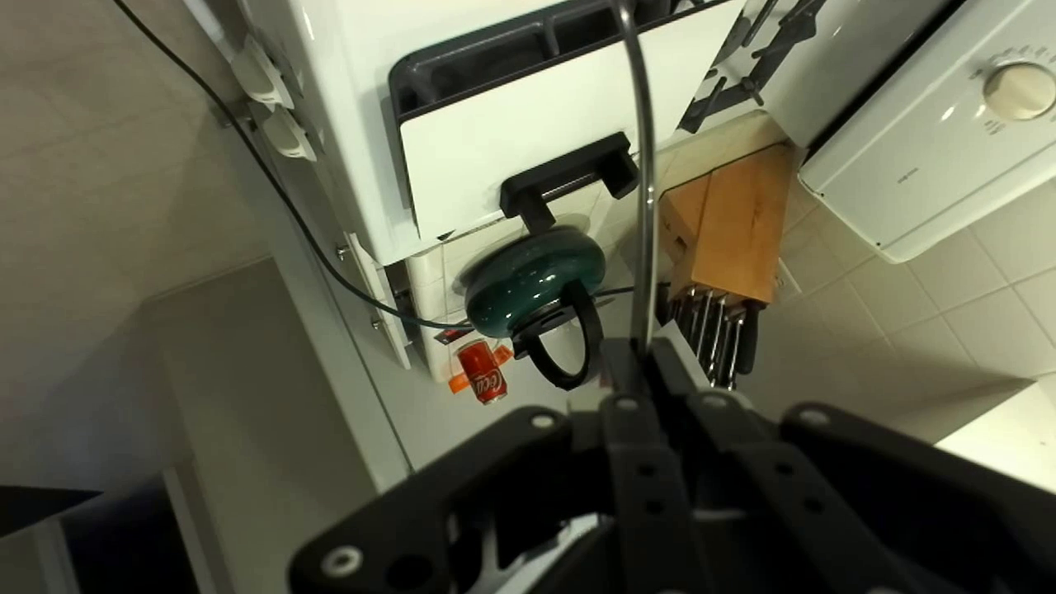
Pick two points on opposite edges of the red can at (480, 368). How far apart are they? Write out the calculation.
Actual span ≈ 12.8 cm
Endpoints: (469, 343), (496, 400)
Span in the image = √((496 - 469)² + (400 - 343)²) = 63 px
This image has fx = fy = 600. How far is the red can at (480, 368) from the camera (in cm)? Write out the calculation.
Distance from the camera = focal length × actual span / span in the image = 600 × 12.8 / 63 = 121.9 cm
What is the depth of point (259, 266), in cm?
258.8
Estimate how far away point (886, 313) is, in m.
0.930
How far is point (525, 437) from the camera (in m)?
0.113
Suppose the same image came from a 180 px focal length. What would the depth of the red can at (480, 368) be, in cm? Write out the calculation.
Distance from the camera = focal length × actual span / span in the image = 180 × 12.8 / 63 = 36.6 cm
